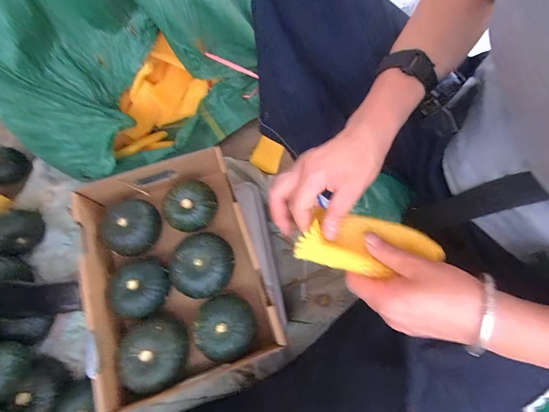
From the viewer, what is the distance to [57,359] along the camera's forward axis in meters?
0.507

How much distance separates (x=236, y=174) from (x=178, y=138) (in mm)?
149

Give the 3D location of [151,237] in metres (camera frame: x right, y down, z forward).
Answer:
(-0.212, 0.054, 0.482)

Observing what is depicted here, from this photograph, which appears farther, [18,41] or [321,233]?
[18,41]

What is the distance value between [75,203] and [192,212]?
7.56 inches

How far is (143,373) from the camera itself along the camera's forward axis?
15.35 inches

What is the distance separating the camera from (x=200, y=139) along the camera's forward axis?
0.638m

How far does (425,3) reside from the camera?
30.4 centimetres

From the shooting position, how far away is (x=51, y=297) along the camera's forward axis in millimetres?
516

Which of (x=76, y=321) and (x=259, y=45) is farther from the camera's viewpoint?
(x=76, y=321)

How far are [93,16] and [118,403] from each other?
2.180 ft

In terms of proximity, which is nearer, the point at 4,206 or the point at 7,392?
the point at 7,392

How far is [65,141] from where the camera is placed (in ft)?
1.682

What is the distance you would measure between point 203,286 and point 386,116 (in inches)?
13.90

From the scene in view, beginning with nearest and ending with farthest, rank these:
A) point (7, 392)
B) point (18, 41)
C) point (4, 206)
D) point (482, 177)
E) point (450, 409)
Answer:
1. point (450, 409)
2. point (482, 177)
3. point (7, 392)
4. point (18, 41)
5. point (4, 206)

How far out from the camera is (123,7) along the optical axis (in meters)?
0.551

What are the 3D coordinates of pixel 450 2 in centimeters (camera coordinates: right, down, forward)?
(18.4, -21.3, 29.4)

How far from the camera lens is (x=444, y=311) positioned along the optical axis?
22.1cm

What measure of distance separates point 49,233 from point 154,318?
0.340 m

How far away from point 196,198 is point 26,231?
380 millimetres

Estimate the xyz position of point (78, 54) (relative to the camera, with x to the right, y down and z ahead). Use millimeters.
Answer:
(-393, -304, 564)

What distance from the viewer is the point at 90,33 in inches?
21.95

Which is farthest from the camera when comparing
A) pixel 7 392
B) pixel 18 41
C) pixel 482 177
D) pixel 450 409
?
pixel 18 41
